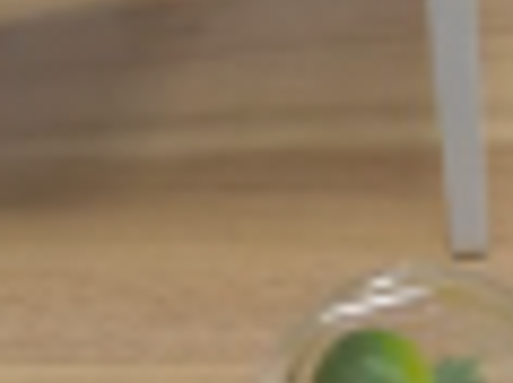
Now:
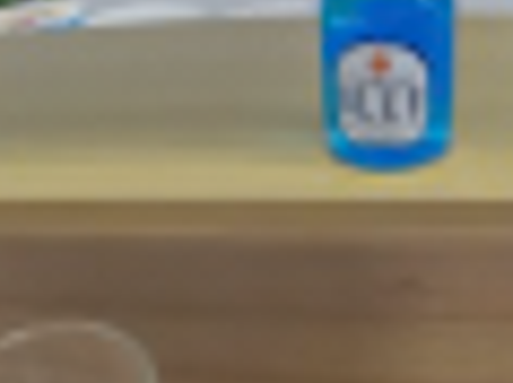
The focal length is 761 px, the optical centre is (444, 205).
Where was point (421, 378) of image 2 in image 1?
[163, 112]
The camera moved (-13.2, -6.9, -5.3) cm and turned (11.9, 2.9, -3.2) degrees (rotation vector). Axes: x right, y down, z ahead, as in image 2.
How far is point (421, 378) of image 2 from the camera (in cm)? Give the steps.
Same point in image 1: (163, 112)
Lens distortion: too large to triangulate
Depth ≈ 37.6 cm
